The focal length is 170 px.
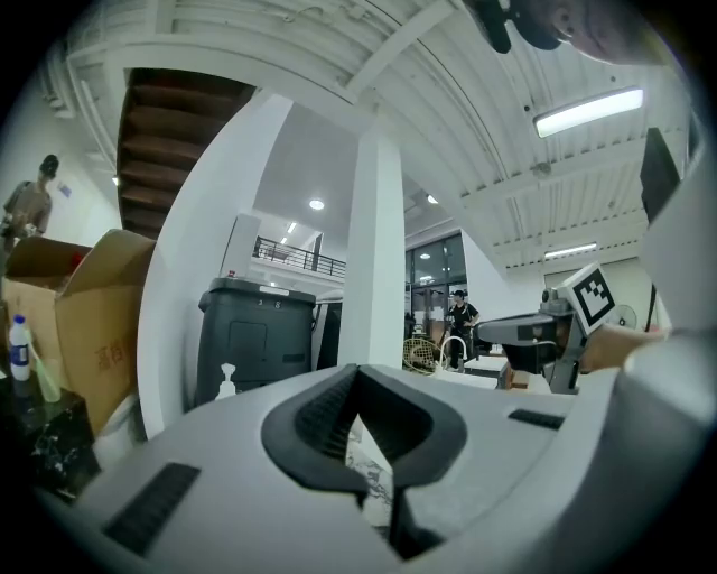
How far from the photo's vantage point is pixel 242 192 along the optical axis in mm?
1425

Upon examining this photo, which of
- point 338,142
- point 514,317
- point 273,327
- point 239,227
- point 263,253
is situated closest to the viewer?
point 514,317

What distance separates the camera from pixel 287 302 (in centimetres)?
78.0

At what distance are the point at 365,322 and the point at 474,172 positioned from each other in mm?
2273

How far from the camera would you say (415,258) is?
24.874 feet

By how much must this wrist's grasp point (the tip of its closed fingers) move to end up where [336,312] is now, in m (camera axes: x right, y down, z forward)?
(-0.154, 0.129, 1.010)

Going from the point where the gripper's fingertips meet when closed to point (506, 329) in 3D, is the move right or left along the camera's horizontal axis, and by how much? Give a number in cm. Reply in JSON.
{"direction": "right", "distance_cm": 17.8}

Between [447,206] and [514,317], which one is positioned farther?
[447,206]

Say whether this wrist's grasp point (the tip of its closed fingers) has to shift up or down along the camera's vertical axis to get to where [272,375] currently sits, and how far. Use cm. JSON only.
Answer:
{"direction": "down", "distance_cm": 35.8}

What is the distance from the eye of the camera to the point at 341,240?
277.68 inches

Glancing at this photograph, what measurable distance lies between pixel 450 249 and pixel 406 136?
6103mm

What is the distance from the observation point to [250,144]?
0.980 metres

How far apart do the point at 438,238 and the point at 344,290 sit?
267.42 inches

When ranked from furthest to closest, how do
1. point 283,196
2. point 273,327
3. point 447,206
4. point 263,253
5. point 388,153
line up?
point 263,253
point 283,196
point 447,206
point 388,153
point 273,327

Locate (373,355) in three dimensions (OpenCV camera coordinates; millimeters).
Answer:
(61, 282, 639)

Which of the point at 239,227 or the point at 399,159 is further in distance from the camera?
the point at 239,227

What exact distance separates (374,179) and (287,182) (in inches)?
182.48

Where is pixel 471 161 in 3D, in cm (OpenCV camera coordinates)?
(130.3, -142.7, 147.3)

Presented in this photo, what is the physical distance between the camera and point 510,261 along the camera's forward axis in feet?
13.228

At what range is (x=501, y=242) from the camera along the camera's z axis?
3.078 m

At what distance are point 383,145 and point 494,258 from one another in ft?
13.653

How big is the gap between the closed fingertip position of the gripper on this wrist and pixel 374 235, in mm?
703

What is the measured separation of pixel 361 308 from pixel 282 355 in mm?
434

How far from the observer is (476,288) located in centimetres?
522.7

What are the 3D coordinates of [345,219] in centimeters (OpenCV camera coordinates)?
(-46.7, -243.5, 594.8)

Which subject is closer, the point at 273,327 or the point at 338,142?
the point at 273,327

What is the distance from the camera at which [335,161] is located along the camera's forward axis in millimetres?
3724
